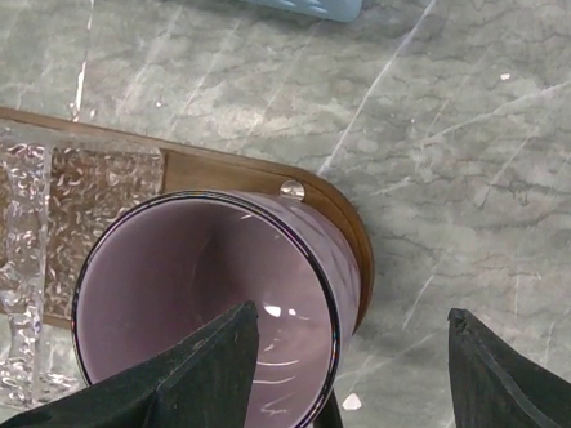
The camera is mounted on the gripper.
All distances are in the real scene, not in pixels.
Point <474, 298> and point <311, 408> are 130 millimeters apart.
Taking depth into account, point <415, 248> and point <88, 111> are 184 millimeters apart.
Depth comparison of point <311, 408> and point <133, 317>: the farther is point <133, 317>.
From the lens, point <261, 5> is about 286 millimeters away.
